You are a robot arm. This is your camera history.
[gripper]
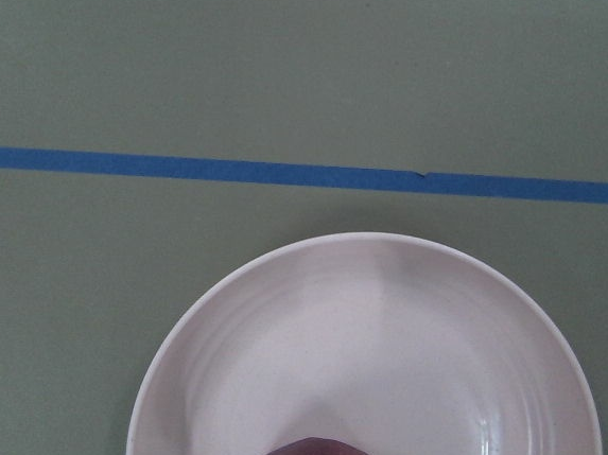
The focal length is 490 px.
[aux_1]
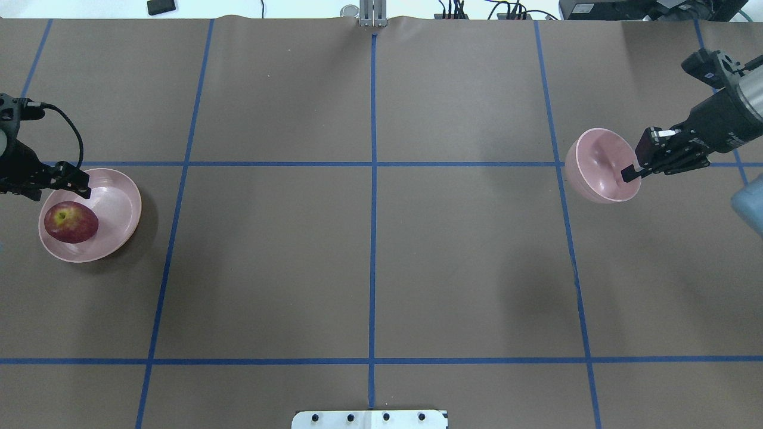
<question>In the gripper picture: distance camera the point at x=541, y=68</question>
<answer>about 0.233 meters</answer>
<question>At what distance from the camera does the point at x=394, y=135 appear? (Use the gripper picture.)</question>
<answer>about 0.234 meters</answer>
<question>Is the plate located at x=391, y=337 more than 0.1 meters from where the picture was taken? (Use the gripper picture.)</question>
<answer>yes</answer>
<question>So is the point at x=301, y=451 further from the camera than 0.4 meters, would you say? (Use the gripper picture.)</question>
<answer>no</answer>
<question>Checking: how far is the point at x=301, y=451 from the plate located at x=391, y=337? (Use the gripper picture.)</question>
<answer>about 0.064 meters</answer>
